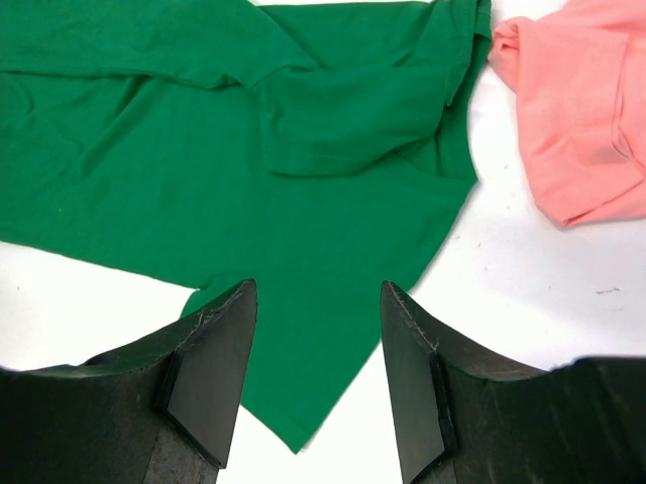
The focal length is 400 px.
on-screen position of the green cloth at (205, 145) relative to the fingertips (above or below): Above.
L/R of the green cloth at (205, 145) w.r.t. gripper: Left.
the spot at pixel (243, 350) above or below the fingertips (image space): Below.
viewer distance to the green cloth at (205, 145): 402 mm.
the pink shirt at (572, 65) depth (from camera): 336 mm.
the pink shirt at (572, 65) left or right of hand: Right.
